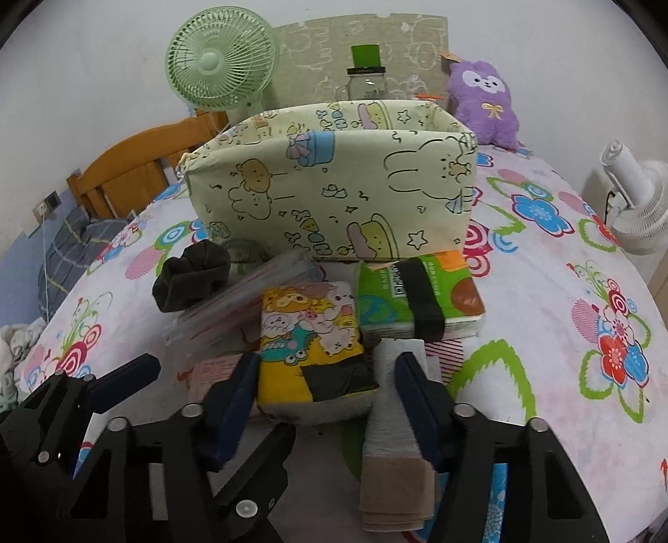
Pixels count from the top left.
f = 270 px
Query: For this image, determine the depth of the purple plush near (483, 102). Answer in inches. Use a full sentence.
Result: Seen from the camera, the purple plush near (483, 102) lies at a depth of 15 inches.
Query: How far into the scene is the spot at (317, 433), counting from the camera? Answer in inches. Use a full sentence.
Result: The distance between the lens and the spot at (317, 433) is 4 inches.
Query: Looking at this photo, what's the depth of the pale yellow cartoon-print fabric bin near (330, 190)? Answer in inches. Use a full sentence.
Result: The estimated depth of the pale yellow cartoon-print fabric bin near (330, 190) from the camera is 6 inches.
